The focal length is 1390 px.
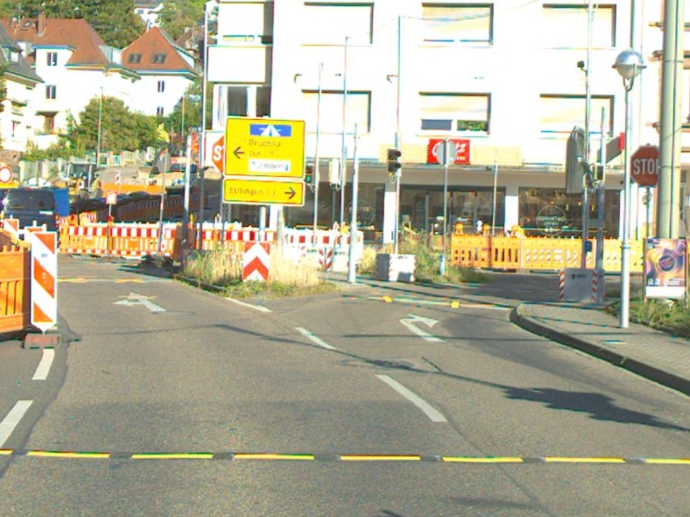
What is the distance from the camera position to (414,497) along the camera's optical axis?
25.4ft

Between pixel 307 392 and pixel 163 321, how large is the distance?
8048 millimetres

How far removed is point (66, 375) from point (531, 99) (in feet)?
121

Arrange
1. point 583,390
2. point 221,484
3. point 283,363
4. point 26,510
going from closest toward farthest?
1. point 26,510
2. point 221,484
3. point 583,390
4. point 283,363

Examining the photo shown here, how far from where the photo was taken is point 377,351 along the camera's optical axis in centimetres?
1625

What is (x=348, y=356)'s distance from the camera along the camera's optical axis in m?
15.6

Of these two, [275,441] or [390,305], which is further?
[390,305]

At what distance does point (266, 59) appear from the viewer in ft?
165

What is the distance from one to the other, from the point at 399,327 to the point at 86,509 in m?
13.1

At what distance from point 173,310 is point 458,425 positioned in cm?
1217

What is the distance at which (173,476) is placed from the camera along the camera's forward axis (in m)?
8.23

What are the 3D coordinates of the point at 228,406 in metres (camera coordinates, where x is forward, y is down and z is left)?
(11.06, 1.12, 0.92)

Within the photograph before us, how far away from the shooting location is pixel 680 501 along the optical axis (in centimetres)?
780

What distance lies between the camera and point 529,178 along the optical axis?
48.5m

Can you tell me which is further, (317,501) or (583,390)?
(583,390)

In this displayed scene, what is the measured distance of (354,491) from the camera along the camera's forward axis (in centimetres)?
786

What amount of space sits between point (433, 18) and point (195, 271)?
21.0m

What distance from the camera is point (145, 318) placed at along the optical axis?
20348mm

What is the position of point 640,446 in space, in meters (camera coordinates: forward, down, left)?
(9.67, 1.23, -2.03)

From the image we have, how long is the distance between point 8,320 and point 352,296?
1098 centimetres

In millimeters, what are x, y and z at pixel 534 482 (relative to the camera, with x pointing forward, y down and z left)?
(8356, 1264, -1126)

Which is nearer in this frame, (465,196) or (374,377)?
(374,377)

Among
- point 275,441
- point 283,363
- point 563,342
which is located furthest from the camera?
point 563,342
